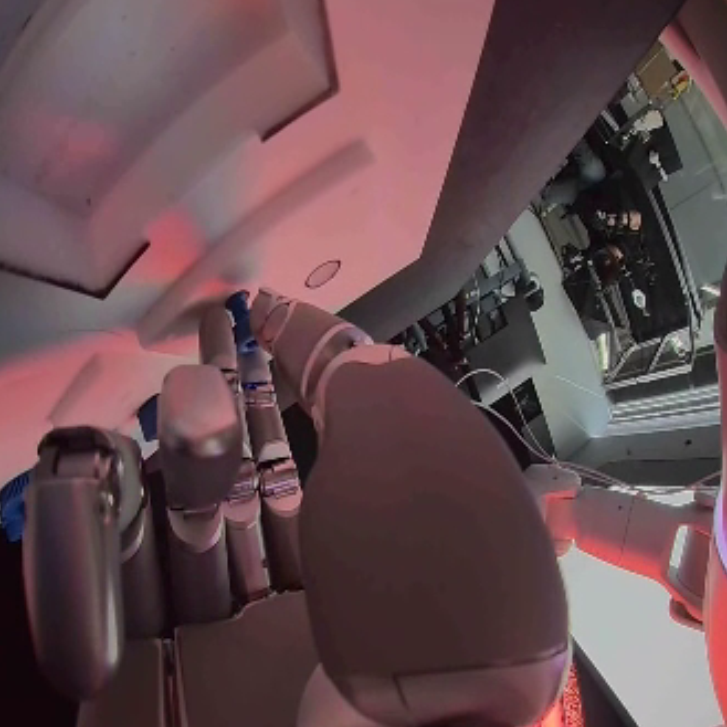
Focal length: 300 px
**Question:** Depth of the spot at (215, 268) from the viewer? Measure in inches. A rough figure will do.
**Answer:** 4 inches

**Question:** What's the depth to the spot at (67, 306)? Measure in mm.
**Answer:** 63 millimetres

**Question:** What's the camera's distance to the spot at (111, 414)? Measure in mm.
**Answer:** 127 millimetres

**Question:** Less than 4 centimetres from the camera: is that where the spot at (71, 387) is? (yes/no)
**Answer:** no

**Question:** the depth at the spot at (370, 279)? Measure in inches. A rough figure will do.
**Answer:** 9 inches

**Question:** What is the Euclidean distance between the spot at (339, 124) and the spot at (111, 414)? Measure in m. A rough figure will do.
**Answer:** 0.16 metres

